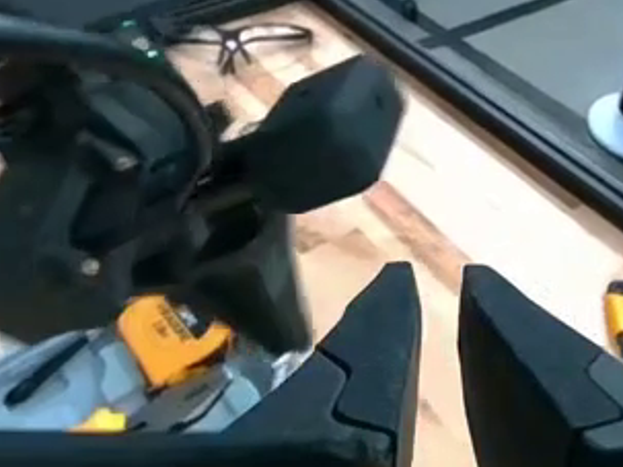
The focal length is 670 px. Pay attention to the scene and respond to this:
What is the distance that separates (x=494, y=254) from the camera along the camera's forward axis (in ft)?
1.497

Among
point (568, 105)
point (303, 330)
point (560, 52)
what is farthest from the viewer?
point (560, 52)

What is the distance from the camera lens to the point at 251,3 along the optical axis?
705mm

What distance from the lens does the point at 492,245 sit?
461mm

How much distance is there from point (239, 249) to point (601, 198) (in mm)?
324

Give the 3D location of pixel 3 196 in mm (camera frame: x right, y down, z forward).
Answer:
(-86, -11, 200)

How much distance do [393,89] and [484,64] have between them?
191.6cm

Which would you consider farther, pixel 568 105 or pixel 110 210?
pixel 568 105

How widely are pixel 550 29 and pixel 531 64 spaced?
0.250 m

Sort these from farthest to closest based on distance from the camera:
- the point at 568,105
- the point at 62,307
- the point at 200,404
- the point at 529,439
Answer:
the point at 568,105
the point at 200,404
the point at 62,307
the point at 529,439

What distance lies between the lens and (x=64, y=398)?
1.292 feet

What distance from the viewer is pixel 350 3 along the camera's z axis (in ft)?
2.270

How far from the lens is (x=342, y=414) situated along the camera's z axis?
2.45 inches

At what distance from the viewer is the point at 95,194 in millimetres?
200

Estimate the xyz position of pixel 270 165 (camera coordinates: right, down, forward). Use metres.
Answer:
(-0.012, -0.021, 0.211)

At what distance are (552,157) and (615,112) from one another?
1454 millimetres

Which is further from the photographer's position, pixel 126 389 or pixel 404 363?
pixel 126 389

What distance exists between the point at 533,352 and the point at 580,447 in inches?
0.68

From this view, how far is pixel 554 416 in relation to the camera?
62mm

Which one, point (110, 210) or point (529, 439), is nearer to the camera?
point (529, 439)

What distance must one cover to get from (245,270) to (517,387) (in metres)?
0.187

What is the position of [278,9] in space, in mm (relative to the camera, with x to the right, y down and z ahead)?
(-34, -241, 716)

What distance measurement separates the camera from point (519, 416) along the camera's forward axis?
7.3 cm
